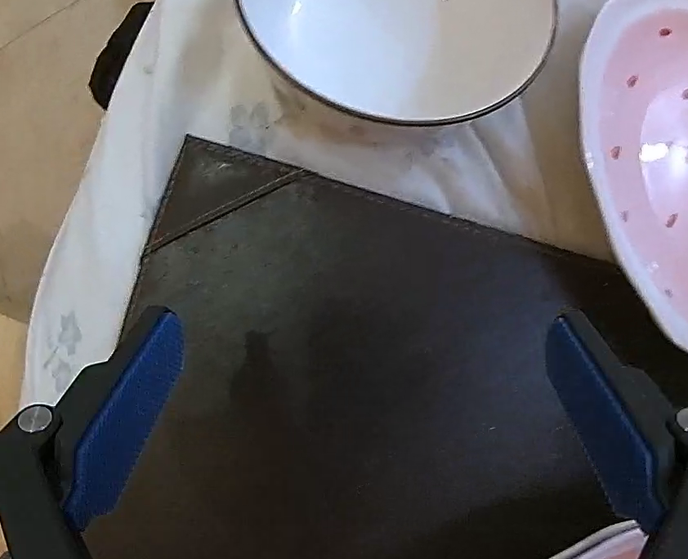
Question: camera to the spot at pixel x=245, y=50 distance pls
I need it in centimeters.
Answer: Depth: 18.7cm.

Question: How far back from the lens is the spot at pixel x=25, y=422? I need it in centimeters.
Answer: Roughly 7.4cm from the viewpoint.

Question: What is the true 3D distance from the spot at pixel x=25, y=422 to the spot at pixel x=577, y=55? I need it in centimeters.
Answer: It's about 23.8cm.

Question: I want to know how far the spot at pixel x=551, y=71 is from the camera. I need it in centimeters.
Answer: I'd say 19.3cm.

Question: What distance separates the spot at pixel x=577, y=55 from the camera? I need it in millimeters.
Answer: 194mm.

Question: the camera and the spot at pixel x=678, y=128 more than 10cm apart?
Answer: Yes.

